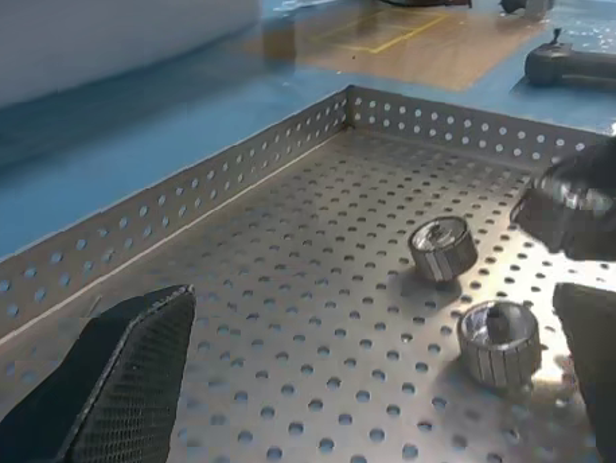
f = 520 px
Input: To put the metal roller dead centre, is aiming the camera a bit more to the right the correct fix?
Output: yes
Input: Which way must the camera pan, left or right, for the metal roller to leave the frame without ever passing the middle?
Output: left
